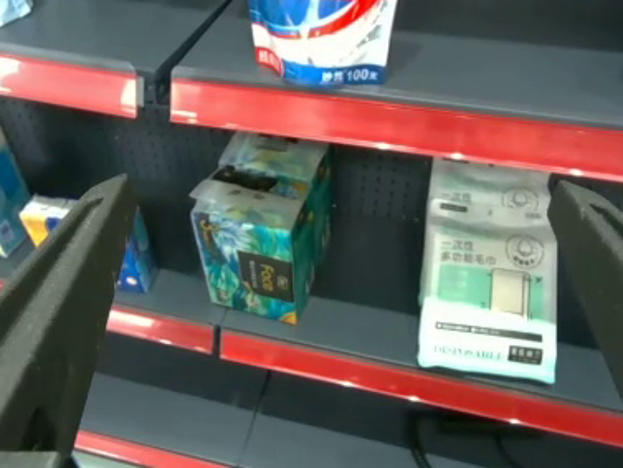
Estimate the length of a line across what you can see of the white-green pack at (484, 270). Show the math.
Actual span ≈ 16.8 cm
Endpoints: (423, 267), (555, 275)
Span in pixels = √((555 - 423)² + (275 - 267)²) = 132 px
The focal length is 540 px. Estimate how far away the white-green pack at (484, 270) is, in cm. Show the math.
Depth = focal length × actual span / span in pixels = 540 × 16.8 / 132 = 68.7 cm
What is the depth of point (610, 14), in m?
0.570
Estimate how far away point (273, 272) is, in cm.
67.0
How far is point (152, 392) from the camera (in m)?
0.991
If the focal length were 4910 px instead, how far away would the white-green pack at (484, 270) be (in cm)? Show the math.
Depth = focal length × actual span / span in pixels = 4910 × 16.8 / 132 = 624.9 cm
